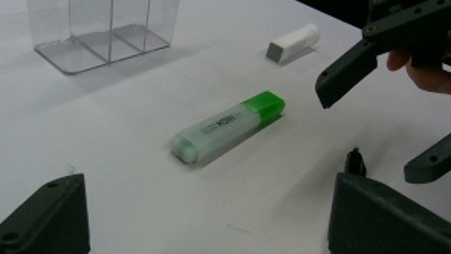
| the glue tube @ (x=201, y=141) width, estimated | 22 mm |
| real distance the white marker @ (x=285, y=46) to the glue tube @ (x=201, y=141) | 198 mm |
